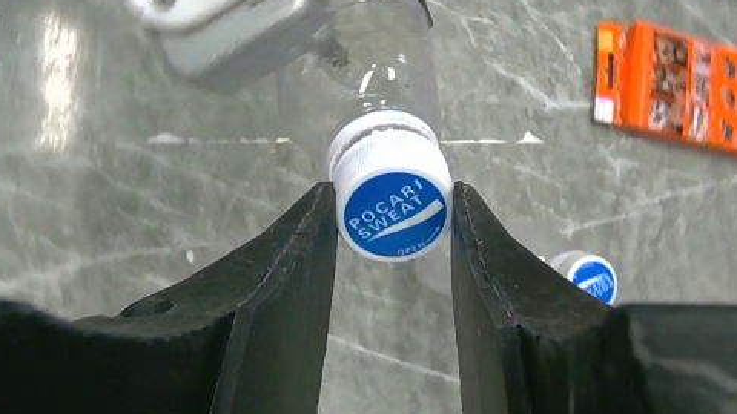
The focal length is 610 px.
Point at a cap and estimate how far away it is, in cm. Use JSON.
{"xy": [387, 164], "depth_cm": 13.7}
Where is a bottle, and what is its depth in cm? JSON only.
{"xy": [360, 103], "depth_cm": 17.1}
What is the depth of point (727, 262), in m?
0.585
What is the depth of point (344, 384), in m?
0.097
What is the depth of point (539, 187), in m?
0.534
